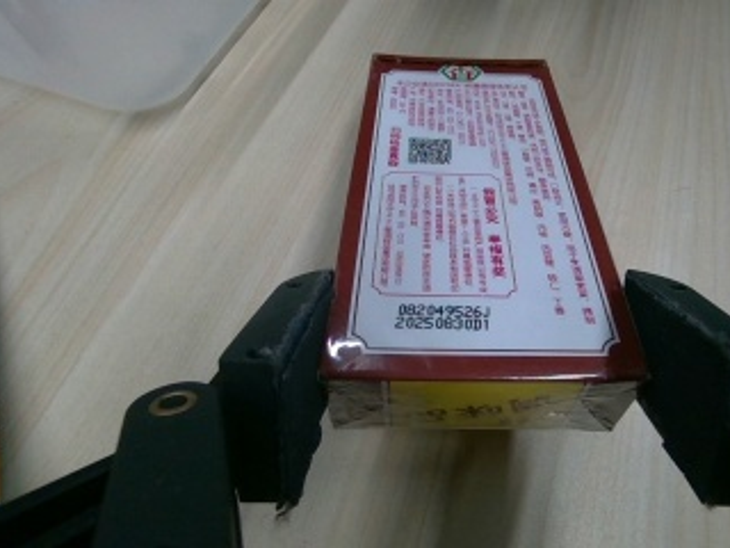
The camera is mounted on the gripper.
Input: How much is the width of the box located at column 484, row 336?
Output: 50 millimetres.
